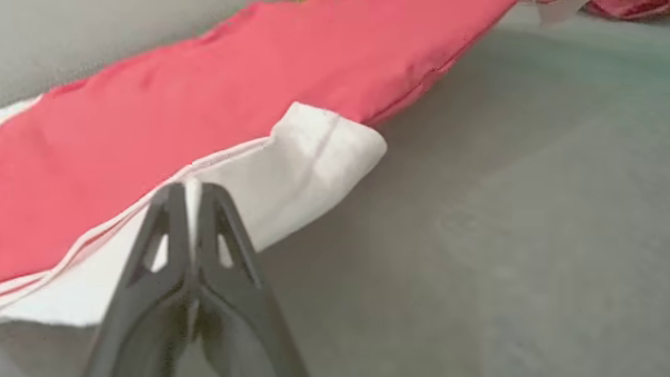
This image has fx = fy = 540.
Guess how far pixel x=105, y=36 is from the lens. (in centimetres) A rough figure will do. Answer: 57 cm
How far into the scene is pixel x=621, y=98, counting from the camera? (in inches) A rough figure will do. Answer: 15 in
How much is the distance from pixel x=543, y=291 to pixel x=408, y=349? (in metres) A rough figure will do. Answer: 0.06 m
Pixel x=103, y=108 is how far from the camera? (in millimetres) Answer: 325 mm
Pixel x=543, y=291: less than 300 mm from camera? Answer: Yes
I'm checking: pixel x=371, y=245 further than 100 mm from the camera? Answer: Yes
